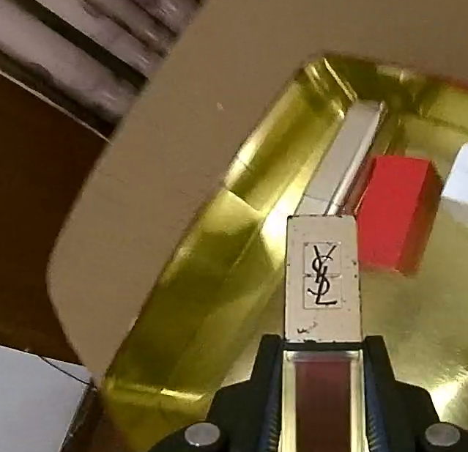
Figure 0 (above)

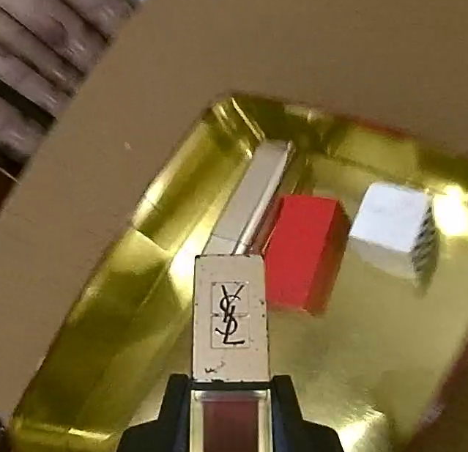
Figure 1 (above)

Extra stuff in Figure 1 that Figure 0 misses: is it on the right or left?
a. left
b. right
b
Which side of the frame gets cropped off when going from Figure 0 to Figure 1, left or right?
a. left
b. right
a
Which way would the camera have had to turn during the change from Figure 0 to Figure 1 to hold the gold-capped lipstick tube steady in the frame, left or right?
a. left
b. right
a
